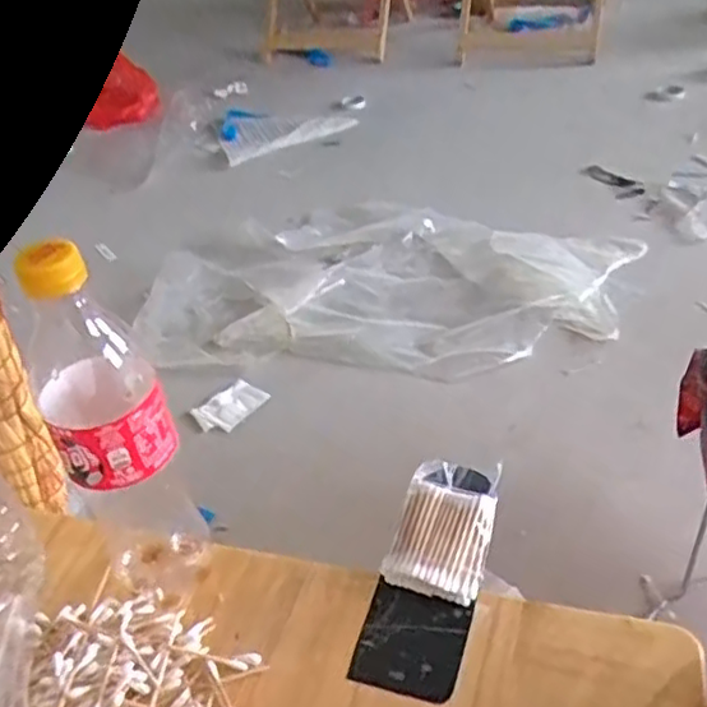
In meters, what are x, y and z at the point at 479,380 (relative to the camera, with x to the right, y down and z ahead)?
(0.215, 0.047, 1.308)

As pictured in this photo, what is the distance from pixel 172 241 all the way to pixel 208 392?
1.782ft

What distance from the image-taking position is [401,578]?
0.470 m

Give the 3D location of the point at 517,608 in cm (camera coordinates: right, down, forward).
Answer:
(9.8, 15.1, 45.4)

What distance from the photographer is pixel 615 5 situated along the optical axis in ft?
5.805

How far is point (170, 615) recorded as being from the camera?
0.467 meters

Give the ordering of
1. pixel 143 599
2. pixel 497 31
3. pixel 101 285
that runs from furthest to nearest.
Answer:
pixel 497 31, pixel 101 285, pixel 143 599

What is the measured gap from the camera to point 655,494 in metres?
1.127

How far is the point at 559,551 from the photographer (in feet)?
3.569

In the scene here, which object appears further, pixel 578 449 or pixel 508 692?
pixel 578 449

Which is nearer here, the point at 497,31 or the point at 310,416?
the point at 310,416

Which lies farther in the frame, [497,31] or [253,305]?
[497,31]

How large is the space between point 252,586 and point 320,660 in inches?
2.71

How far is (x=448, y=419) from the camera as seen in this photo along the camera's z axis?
1235 mm

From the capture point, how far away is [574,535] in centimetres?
109.5

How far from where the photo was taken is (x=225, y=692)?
16.87 inches

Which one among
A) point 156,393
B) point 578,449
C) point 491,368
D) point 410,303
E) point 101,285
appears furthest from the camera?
point 101,285

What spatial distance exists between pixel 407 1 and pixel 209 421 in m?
1.653

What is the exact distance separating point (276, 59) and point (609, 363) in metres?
1.415

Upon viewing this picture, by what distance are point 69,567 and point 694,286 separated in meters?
1.260

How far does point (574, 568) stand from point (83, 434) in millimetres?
872

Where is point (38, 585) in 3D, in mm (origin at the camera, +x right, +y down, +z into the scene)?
(-200, 147, 488)

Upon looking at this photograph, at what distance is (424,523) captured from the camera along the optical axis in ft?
1.604
